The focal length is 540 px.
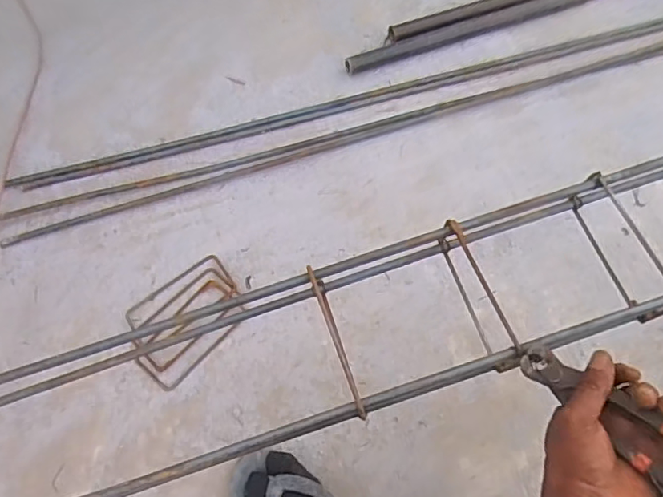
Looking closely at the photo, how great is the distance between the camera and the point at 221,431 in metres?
0.675

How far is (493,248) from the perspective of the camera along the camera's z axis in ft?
2.570

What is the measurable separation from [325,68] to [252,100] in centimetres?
12.9

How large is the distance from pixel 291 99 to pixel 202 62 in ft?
0.556

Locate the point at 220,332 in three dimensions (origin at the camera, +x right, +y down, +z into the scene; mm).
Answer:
(-150, 113, 721)

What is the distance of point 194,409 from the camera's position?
686 millimetres

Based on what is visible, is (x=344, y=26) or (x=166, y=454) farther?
(x=344, y=26)

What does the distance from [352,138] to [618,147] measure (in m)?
0.406

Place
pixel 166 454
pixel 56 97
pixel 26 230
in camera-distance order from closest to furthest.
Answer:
pixel 166 454
pixel 26 230
pixel 56 97

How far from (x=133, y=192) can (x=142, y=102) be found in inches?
6.72

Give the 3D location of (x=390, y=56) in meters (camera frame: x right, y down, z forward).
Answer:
(0.094, -0.308, 0.877)

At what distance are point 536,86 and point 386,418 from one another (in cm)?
56.8

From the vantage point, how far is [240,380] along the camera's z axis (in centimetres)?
69.7

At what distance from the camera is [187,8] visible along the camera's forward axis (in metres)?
0.921

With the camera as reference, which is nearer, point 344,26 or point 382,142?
point 382,142

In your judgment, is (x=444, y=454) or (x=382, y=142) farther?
(x=382, y=142)

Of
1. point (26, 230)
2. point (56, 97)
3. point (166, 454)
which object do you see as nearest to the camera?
point (166, 454)

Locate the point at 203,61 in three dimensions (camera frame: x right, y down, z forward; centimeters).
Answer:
(-21.4, -31.2, 88.7)

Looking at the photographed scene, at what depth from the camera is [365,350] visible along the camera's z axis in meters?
0.718

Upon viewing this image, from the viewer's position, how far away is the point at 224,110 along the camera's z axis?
2.786 ft

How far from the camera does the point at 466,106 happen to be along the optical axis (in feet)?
2.806

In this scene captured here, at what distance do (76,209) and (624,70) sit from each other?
2.866ft

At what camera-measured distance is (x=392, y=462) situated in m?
0.673
